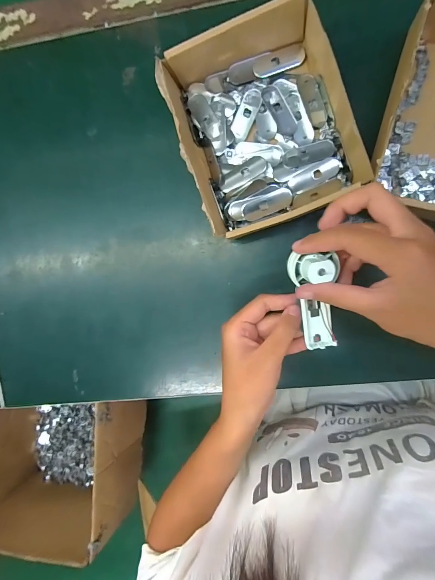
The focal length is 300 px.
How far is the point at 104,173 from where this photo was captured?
34.7 centimetres

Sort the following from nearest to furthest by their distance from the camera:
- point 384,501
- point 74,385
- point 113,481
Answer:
point 384,501
point 74,385
point 113,481

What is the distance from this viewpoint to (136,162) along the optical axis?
338mm

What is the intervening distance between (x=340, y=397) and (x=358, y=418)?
6.1cm

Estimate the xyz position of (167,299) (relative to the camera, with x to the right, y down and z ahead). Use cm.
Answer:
(-5.4, 1.1, 34.2)

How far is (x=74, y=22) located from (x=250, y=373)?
398 mm

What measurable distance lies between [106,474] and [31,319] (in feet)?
2.27

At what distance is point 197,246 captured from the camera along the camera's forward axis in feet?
1.08

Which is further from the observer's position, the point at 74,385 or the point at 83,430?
the point at 83,430

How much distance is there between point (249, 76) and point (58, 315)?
33.2 cm

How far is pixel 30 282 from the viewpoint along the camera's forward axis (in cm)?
37.2

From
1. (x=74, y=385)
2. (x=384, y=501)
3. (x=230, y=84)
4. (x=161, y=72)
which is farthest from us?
(x=74, y=385)

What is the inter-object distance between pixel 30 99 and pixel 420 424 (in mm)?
517

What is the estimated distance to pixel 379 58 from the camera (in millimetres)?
289

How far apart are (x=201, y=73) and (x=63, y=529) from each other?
5.187 ft

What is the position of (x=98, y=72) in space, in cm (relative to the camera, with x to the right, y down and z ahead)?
(-12.2, -22.7, 32.8)

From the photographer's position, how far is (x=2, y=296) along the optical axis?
1.244 ft

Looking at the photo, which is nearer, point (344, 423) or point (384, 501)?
point (384, 501)

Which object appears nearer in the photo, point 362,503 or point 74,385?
point 362,503

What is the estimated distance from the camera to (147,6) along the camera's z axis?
1.015 feet

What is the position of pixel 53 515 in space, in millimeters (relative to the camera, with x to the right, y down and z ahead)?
(-617, 859, 1215)

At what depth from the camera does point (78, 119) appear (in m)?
0.34

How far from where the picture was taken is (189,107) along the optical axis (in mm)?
302
